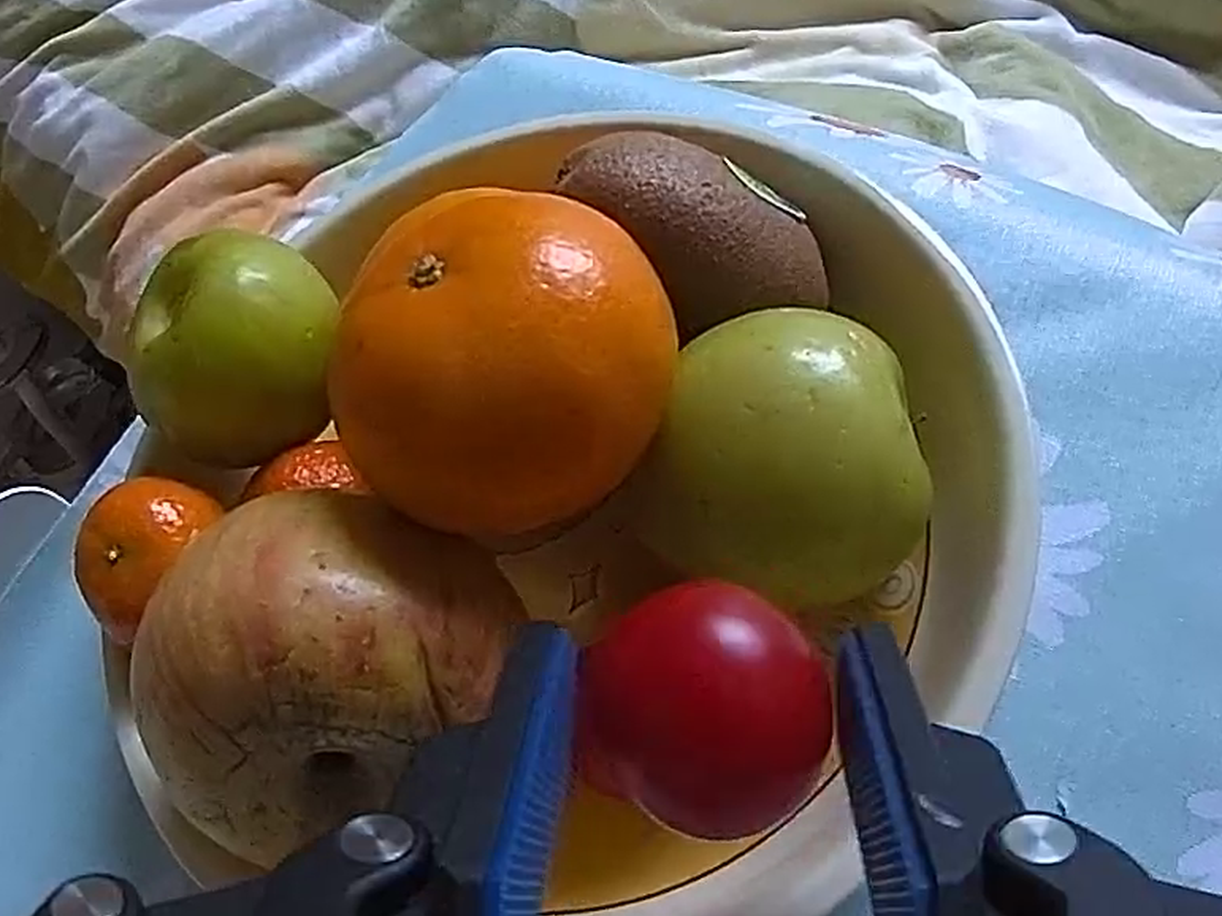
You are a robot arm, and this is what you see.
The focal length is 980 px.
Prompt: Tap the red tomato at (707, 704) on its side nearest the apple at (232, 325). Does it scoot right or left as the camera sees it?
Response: right

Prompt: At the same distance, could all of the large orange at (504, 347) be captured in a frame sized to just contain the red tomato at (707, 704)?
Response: no

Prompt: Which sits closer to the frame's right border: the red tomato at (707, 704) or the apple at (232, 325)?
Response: the red tomato

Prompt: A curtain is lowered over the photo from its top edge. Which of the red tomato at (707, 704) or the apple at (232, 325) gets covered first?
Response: the apple

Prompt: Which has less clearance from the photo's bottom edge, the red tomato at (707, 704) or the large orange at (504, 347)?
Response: the red tomato

